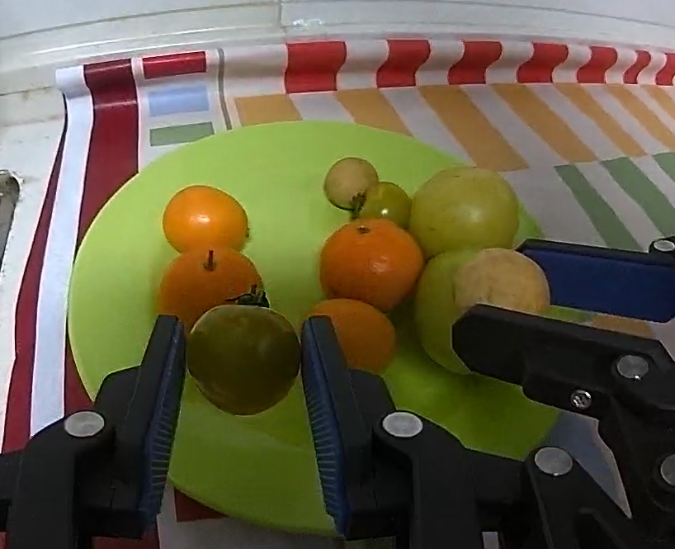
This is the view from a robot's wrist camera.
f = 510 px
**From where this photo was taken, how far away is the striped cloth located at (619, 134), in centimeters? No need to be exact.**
36 cm

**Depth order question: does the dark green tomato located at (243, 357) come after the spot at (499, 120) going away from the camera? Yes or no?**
No

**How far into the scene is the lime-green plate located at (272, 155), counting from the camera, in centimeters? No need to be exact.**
27 cm

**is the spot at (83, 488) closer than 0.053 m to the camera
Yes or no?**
No

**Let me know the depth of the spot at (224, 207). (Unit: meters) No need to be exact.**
0.21 m

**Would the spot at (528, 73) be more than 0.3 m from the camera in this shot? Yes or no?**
Yes

